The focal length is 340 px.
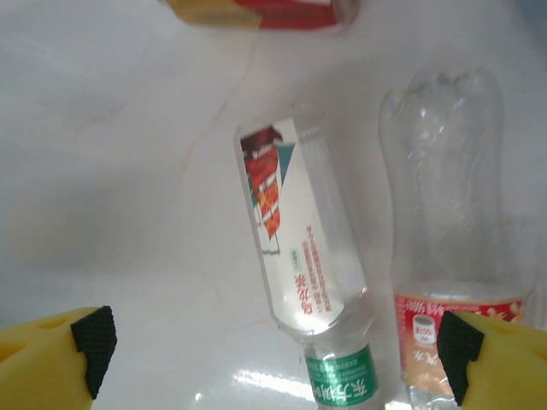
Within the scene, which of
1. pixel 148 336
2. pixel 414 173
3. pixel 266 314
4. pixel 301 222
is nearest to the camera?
pixel 301 222

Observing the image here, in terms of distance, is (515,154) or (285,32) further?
(285,32)

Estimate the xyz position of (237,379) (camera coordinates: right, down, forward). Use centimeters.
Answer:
(-2.8, 14.2, 27.2)

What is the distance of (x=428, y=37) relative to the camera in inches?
8.71

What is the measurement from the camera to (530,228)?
193mm

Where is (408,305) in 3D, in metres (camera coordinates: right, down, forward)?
(0.070, 0.051, 0.170)

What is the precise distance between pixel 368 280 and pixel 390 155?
0.287ft

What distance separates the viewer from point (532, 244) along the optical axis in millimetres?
192

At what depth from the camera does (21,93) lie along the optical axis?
42.7 cm

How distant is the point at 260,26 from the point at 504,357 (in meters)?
0.261

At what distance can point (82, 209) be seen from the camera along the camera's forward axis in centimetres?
36.5

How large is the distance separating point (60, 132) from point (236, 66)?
0.242 metres

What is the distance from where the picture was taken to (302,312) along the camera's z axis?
185mm

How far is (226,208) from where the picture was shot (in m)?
0.284

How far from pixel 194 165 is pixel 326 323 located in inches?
7.27

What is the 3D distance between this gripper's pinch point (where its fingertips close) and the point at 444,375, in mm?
111

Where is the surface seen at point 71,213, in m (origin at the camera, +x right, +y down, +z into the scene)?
(-0.224, 0.010, 0.373)

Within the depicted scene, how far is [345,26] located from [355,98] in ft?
0.184

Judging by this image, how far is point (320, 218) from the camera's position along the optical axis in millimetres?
184

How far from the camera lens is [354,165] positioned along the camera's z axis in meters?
0.239

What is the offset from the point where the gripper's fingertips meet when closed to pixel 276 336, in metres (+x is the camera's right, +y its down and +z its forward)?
(0.002, 0.068, 0.165)

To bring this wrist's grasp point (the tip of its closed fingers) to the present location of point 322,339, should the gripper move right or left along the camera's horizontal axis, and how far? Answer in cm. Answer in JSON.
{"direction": "right", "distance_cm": 2.7}

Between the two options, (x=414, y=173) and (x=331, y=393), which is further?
(x=414, y=173)

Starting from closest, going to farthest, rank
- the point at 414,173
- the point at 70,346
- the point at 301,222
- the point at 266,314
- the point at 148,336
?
1. the point at 70,346
2. the point at 301,222
3. the point at 414,173
4. the point at 266,314
5. the point at 148,336

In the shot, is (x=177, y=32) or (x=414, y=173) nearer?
(x=414, y=173)

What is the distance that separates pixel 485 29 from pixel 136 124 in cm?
29.9

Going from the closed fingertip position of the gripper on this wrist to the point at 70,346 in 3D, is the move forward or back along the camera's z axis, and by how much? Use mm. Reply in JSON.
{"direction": "back", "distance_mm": 18}
